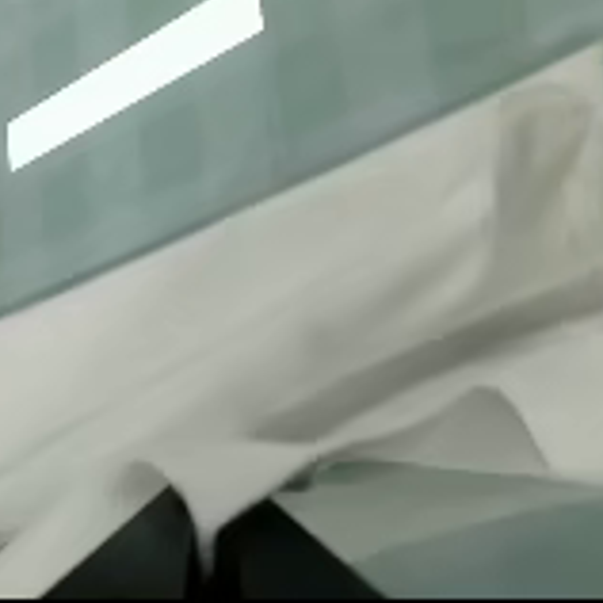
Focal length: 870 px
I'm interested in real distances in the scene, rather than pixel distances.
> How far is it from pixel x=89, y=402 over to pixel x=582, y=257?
Best guess: 24.1 cm.
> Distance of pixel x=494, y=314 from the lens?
It's roughly 31.8 cm from the lens.
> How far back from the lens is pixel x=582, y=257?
It's about 30.5 cm away.
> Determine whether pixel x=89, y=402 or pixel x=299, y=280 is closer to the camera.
Pixel x=299, y=280 sits closer.
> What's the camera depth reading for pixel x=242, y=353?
37.4 cm from the camera.
